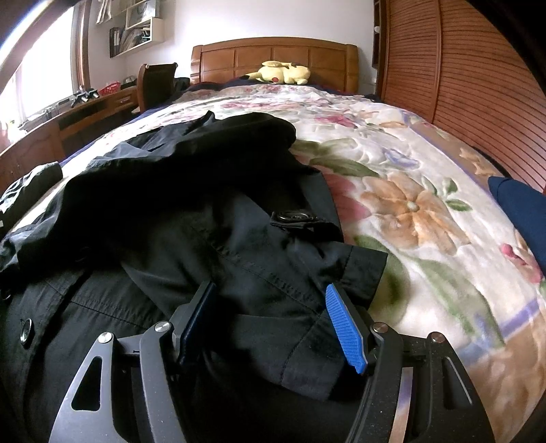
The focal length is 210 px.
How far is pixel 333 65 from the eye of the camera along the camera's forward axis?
127.7cm

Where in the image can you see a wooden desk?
[68,116]

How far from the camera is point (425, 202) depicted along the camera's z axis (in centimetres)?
21.6

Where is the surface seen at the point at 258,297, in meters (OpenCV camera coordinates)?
(-0.008, 0.038, 0.120)

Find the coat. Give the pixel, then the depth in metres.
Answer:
(191,222), 0.160 metres

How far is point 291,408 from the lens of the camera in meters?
0.077

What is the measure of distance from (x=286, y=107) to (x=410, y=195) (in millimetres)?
707

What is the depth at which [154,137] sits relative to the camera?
0.353 m

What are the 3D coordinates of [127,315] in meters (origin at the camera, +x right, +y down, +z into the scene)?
(-0.092, 0.053, 0.104)

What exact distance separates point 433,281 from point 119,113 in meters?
1.949

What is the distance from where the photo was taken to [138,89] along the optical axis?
862 millimetres

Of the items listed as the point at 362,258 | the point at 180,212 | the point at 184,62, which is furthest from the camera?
the point at 184,62

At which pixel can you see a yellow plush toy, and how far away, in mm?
(283, 73), 1209 mm

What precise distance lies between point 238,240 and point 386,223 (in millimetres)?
139

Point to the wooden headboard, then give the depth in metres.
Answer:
[273,55], 1.265 metres

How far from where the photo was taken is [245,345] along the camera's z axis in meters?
0.098

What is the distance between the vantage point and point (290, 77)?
3.971 feet

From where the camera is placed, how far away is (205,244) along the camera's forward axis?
0.148 m

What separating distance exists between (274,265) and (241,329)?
4.7 centimetres

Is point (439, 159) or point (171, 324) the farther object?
point (439, 159)

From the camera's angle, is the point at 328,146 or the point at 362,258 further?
the point at 328,146
